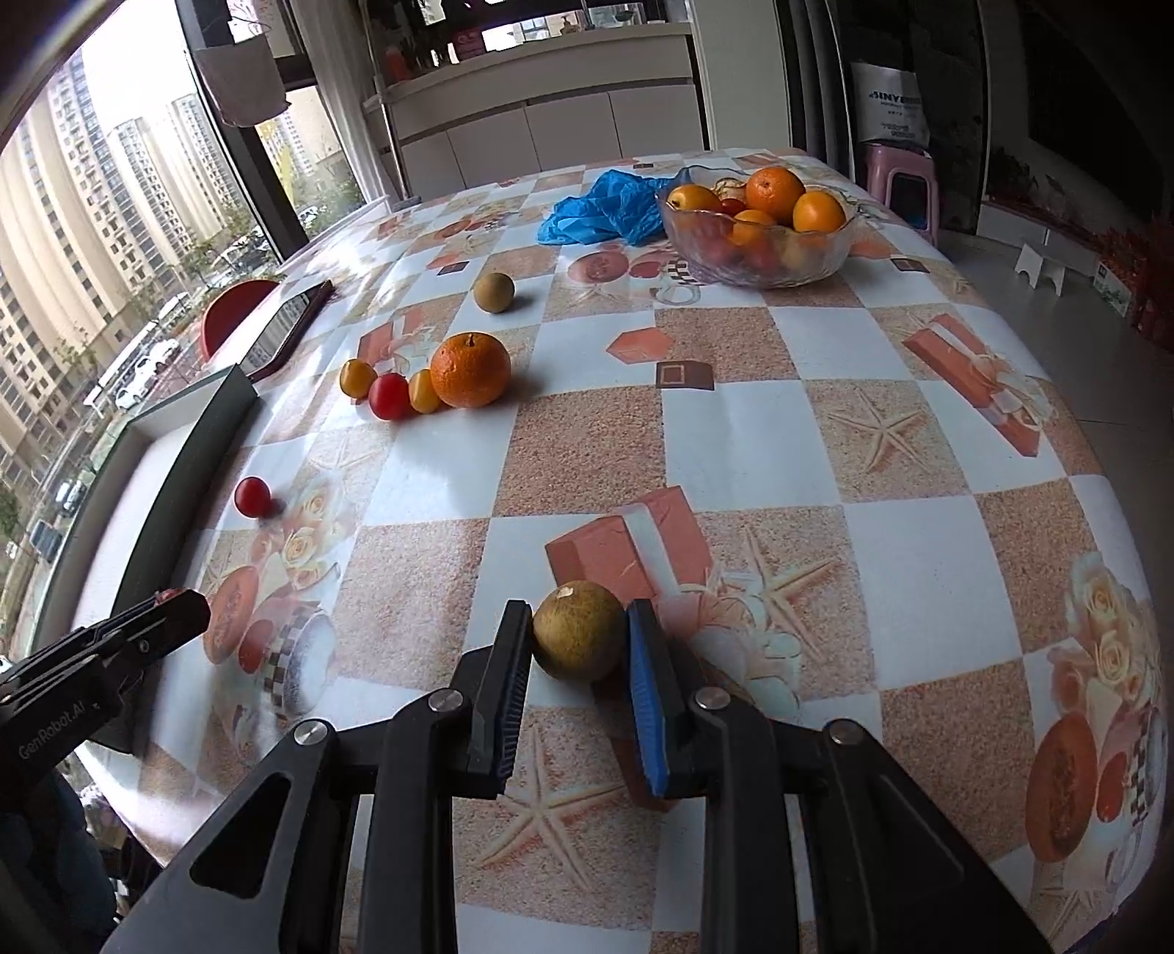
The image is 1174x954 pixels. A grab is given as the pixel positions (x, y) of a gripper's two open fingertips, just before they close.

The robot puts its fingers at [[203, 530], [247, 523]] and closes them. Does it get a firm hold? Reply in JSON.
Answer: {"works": false, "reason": "finger_hits_object"}

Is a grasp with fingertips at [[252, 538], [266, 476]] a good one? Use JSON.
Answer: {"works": true}

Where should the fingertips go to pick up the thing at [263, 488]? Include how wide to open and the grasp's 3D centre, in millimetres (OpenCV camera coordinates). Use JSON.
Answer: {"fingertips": [[237, 536], [283, 475]], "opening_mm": 43, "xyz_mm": [-170, 2, 200]}

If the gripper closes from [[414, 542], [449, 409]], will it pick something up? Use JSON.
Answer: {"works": false, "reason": "finger_hits_object"}

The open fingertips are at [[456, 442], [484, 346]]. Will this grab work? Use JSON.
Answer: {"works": true}

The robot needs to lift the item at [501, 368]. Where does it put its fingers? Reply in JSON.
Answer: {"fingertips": [[453, 440], [533, 345]]}

